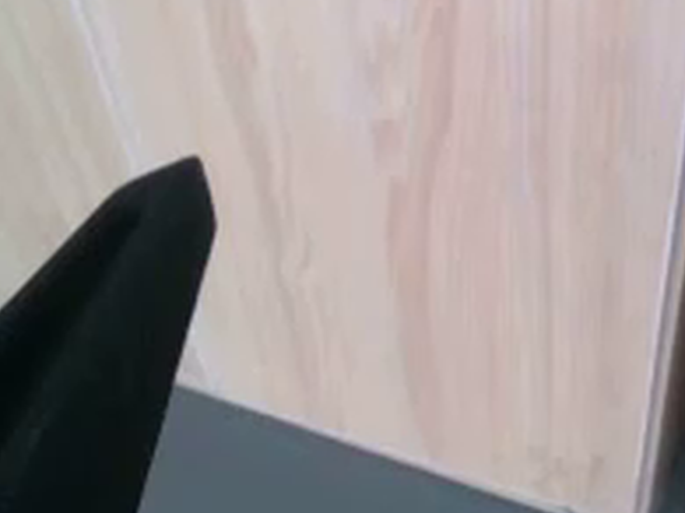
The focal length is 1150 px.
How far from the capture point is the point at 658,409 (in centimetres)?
87.1

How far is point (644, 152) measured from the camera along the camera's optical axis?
0.689 metres

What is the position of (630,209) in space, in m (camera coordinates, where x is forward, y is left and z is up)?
(0.729, -0.187, 0.029)

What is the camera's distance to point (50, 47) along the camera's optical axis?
877 millimetres

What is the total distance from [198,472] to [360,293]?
14.14 inches

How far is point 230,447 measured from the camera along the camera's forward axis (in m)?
1.207

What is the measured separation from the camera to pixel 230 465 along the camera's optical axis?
1196 mm

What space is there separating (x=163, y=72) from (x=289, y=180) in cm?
11.6

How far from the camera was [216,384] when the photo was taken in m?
1.146

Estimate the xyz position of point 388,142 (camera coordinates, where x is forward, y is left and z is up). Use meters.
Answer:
(0.786, -0.033, 0.075)

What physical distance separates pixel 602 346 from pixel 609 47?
0.902ft

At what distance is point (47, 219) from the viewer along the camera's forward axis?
3.481 feet

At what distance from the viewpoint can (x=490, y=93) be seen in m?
0.711

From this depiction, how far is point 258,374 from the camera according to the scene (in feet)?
3.604

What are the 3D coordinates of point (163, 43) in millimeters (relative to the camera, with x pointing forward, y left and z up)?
(820, 118, 143)

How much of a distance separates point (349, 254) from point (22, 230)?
0.346 meters
